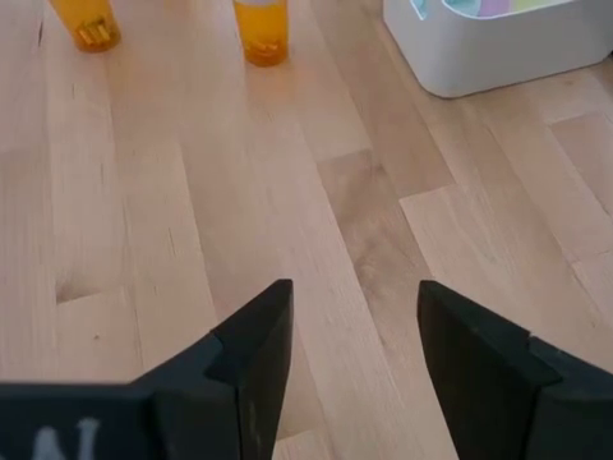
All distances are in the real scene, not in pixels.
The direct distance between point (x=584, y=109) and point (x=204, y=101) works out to 0.316 meters.
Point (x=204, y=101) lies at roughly 0.339 meters from the camera.
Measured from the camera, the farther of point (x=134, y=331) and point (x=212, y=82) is point (x=212, y=82).
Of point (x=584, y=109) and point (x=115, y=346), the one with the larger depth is point (x=584, y=109).
